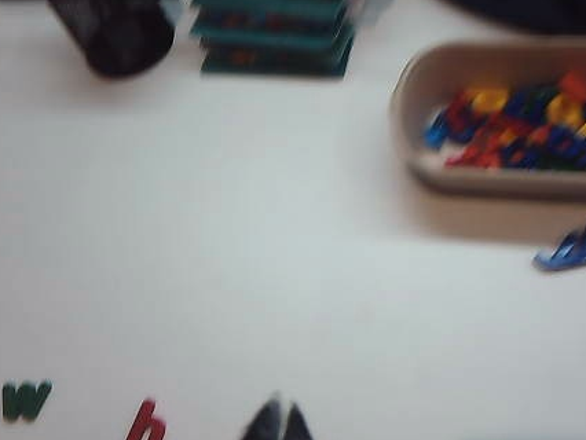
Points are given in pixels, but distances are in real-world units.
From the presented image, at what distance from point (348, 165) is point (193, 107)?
0.152 m

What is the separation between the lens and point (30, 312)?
1.554 feet

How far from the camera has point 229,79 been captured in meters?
0.541

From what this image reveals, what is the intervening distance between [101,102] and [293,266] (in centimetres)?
24.8

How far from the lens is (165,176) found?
1.657ft

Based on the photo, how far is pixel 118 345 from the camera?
0.445 m

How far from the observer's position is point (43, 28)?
628mm

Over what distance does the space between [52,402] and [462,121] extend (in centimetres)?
34.1

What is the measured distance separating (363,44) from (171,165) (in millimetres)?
191

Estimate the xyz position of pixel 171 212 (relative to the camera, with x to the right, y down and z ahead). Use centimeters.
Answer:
(-9.3, -0.6, 48.8)

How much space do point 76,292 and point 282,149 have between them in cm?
18.4

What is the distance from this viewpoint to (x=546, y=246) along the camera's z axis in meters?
0.405

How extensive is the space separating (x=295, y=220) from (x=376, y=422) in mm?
152

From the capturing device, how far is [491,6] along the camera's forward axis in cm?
49.2

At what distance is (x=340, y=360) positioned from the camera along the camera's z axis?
40.3 cm

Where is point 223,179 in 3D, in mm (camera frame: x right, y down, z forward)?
(-54, -32, 491)

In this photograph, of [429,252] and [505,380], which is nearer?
[505,380]

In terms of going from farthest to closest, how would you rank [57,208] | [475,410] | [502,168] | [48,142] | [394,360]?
[48,142], [57,208], [502,168], [394,360], [475,410]

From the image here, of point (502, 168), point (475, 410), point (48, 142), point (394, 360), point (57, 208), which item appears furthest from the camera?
point (48, 142)

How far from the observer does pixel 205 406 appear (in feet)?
1.345

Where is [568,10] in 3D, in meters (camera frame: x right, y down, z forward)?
(0.205, -0.156, 0.445)

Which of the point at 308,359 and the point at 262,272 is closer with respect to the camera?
the point at 308,359

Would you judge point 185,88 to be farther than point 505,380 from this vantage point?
Yes
